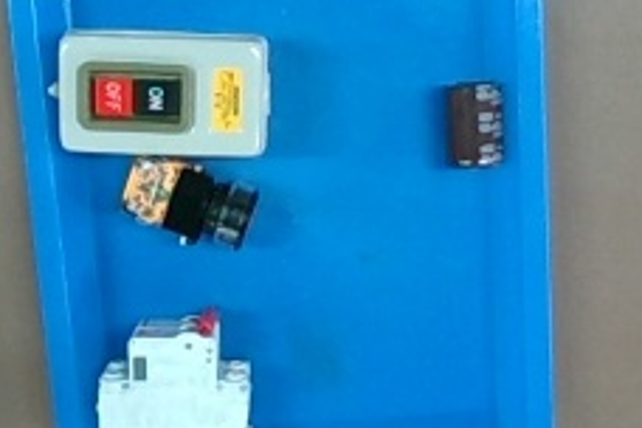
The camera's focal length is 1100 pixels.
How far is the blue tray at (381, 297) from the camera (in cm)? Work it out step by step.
Physical span ≈ 26.3 cm
Edge pixels: (35, 223), (546, 191)
Apparent span = √((546 - 35)² + (223 - 191)²) = 512 px
Depth = focal length · physical span / apparent span = 1100 · 26.3 / 512 = 56.5 cm
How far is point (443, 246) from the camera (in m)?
0.59
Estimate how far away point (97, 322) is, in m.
0.59
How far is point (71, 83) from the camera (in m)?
0.52
